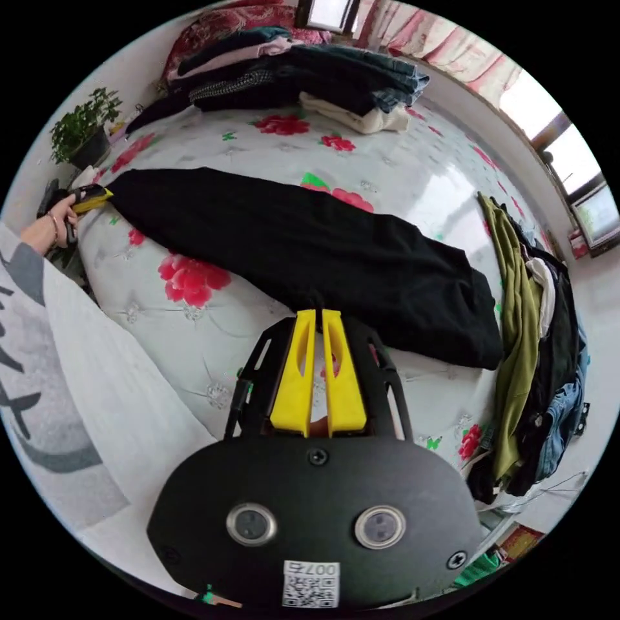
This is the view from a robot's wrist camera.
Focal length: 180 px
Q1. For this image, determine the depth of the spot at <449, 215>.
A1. 288 mm

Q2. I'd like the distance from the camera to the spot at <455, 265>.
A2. 248 mm

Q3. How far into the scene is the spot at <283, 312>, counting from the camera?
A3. 216 mm

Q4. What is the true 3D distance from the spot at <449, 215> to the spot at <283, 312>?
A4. 402 mm

